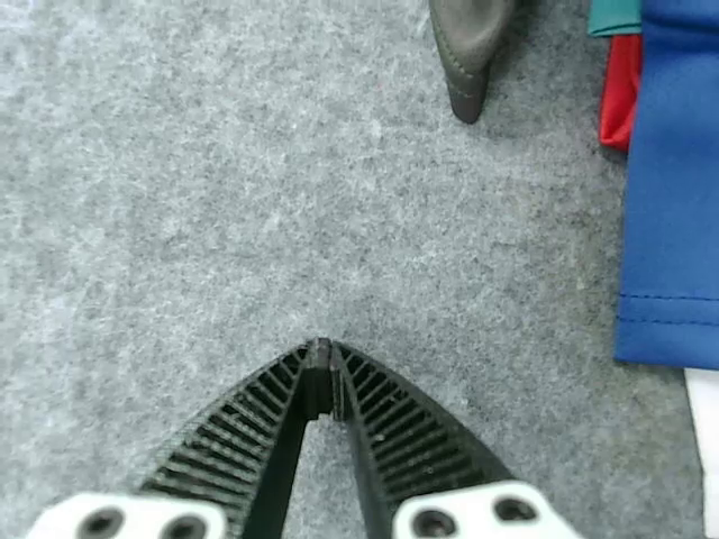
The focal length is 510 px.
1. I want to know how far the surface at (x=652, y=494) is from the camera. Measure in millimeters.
129 mm
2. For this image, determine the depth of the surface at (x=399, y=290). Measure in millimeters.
137 mm
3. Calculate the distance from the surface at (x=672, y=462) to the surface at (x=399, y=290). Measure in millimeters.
81 mm
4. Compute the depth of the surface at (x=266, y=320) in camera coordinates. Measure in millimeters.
138 mm
